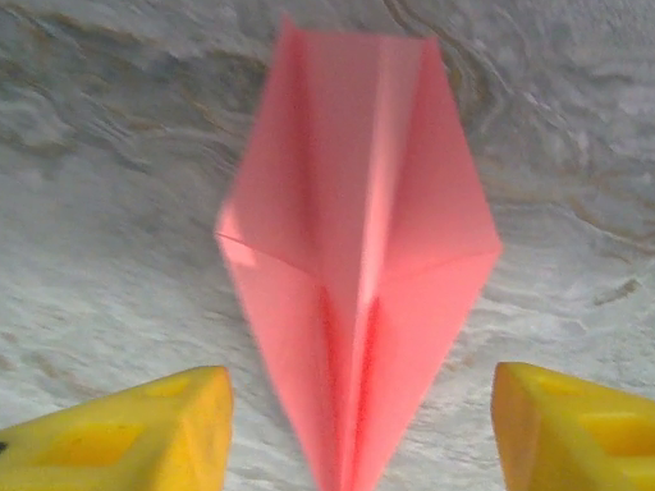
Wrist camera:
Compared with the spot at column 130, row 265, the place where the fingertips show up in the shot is lower.
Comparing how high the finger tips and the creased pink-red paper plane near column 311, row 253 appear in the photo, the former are lower.
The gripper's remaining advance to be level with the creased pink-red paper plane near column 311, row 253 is 4 inches.
